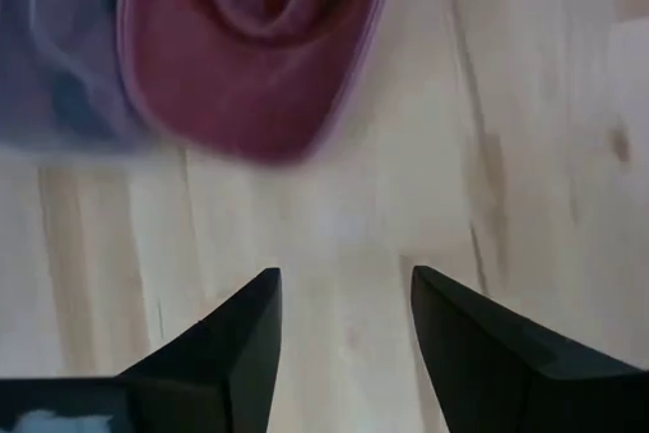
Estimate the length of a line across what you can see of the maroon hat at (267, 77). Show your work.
Real size ≈ 13.7 cm
Opposite edges: (125, 77), (353, 77)
Apparent size = 353 − 125 = 228 px
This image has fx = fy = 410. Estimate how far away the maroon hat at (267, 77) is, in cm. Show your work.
Distance = focal length × real size ÷ apparent size = 410 × 13.7 ÷ 228 = 24.6 cm
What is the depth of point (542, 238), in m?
0.23
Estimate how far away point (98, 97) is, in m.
0.24
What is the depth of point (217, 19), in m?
0.25
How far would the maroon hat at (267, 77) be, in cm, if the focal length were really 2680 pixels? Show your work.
Distance = focal length × real size ÷ apparent size = 2680 × 13.7 ÷ 228 = 161.0 cm
